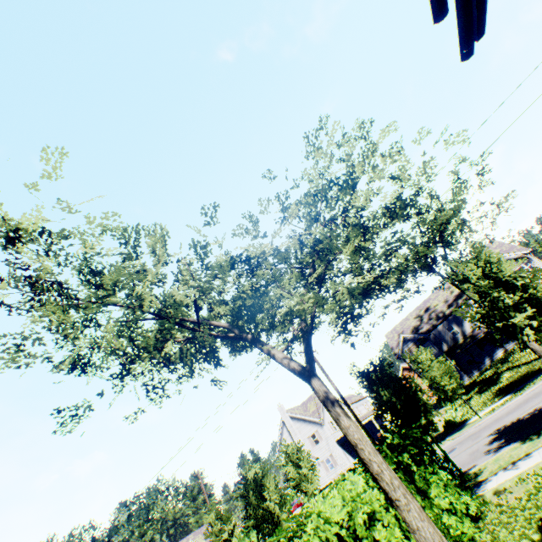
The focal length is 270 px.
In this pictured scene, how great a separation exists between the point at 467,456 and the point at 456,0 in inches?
779

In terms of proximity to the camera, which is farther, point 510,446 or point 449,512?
point 510,446

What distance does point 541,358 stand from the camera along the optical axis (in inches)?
892

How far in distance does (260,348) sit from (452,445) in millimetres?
18822

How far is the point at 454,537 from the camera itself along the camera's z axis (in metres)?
6.59

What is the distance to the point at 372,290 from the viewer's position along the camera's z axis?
8992mm

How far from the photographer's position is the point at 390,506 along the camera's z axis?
21.8ft

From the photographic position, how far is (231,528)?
31859 mm

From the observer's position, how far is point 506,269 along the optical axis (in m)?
11.6

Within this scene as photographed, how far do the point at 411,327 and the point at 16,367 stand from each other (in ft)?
145

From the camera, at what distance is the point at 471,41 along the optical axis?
16.3 ft

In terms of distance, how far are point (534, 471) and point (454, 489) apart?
3.32 meters

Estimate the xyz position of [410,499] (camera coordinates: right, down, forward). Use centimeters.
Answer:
(313, 513, 609)

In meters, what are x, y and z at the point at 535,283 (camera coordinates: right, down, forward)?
(11.23, 0.52, 11.50)

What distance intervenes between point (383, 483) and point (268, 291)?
26.0ft

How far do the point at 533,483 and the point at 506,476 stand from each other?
1.62 meters

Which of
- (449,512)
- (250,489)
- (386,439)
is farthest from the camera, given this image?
(250,489)

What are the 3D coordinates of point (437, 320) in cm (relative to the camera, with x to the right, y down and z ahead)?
(2308, 687, 3759)

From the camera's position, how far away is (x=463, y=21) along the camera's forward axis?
4.62 meters

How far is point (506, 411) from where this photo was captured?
699 inches

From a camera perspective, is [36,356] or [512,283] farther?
[512,283]

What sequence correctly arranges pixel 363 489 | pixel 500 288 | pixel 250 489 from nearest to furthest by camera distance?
pixel 363 489 < pixel 500 288 < pixel 250 489

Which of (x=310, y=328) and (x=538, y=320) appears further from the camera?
(x=538, y=320)
